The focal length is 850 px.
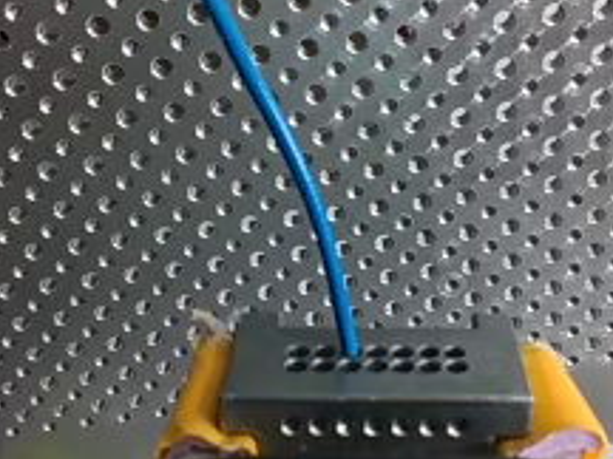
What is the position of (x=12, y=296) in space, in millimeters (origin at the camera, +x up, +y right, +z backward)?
(-32, -139, -419)

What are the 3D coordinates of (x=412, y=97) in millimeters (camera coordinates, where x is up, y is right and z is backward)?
(56, 45, -360)

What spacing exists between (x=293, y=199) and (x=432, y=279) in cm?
8.1

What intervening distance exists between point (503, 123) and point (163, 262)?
0.169 metres

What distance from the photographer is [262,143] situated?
37.2cm

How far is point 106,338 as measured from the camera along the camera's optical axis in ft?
1.420

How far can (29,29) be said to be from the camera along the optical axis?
34.6 centimetres

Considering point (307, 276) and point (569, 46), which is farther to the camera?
point (307, 276)

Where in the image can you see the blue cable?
[288, 143]

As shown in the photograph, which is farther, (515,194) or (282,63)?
(515,194)

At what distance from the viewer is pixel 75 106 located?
36.4 centimetres

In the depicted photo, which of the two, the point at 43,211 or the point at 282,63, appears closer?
the point at 282,63

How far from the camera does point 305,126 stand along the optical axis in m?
0.367

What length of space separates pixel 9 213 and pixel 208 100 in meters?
0.108

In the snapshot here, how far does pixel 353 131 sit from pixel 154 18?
3.66 inches

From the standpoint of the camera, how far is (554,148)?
373mm

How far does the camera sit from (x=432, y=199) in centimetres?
38.8

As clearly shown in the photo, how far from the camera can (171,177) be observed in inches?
15.20
